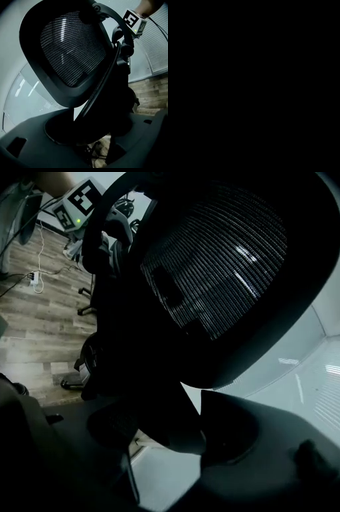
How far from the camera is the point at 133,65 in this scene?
0.648 m

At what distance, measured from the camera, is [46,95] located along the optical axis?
919 millimetres

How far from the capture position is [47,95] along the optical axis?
3.048ft

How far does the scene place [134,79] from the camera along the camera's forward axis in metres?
0.798

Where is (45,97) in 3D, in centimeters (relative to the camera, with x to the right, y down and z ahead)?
(-82.9, 27.9, 90.6)

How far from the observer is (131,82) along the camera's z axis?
88.7 cm

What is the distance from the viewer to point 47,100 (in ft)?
3.002

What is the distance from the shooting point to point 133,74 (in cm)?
75.7

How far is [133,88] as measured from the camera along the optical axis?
791 millimetres

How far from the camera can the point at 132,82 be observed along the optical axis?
88.0cm
